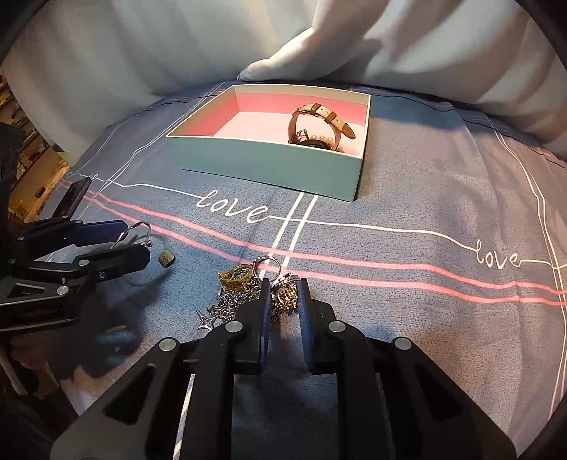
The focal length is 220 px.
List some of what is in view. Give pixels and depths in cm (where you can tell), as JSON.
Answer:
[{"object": "gold square pendant", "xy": [237, 275], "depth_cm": 15.2}, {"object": "silver star", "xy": [207, 320], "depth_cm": 13.2}, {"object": "plain ring", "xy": [269, 263]}]

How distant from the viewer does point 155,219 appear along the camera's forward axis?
0.190 metres

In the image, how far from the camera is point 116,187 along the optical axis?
25.2 centimetres

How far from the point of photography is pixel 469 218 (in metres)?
0.144

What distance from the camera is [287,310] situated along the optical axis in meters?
0.130

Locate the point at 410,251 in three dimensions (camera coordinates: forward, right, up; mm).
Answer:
(138, 93, -16)

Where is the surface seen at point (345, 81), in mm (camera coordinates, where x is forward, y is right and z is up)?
(336, 121, 283)

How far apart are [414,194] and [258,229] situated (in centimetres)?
14.2

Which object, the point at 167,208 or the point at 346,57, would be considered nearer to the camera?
the point at 167,208

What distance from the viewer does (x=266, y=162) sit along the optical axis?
0.602 ft

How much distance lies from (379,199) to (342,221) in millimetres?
42

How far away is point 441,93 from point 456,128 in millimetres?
102

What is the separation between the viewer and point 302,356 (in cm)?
11.0

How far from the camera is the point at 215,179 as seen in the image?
0.704 feet

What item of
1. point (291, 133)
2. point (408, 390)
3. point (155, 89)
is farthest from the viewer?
point (155, 89)

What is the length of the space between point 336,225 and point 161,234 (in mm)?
153

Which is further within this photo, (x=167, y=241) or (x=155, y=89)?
(x=155, y=89)

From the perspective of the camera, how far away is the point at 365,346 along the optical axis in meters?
0.066
